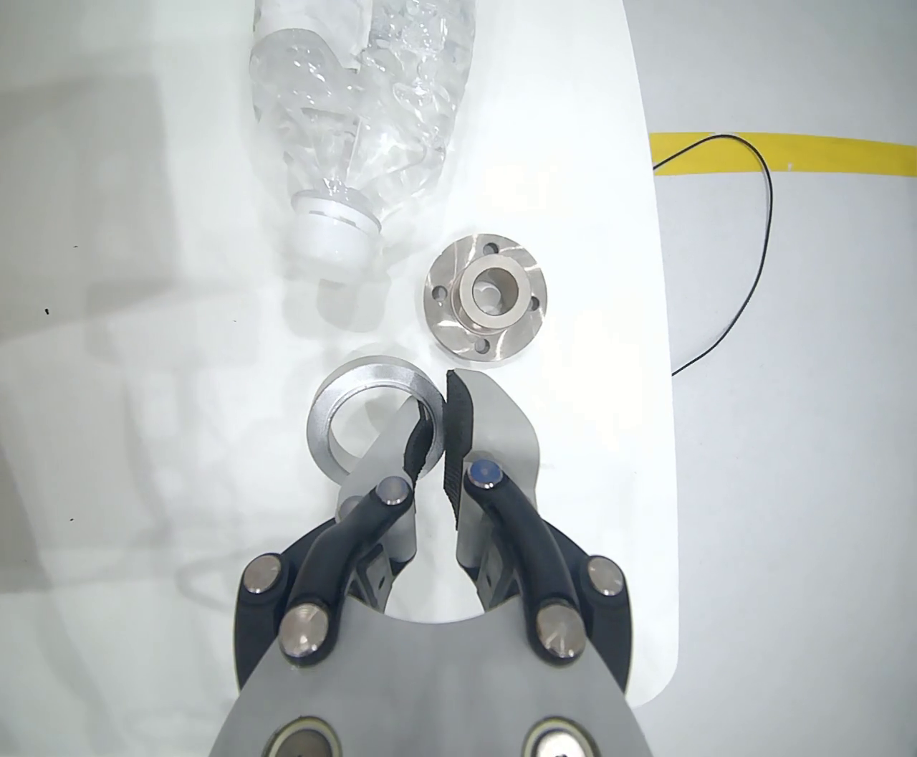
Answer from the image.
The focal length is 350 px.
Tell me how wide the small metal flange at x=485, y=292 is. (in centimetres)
~5.7 cm
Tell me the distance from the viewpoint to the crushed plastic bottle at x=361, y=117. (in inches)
~4.7 in
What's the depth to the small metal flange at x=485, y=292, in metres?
~0.161 m
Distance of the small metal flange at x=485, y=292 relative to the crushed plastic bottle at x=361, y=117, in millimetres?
~83 mm
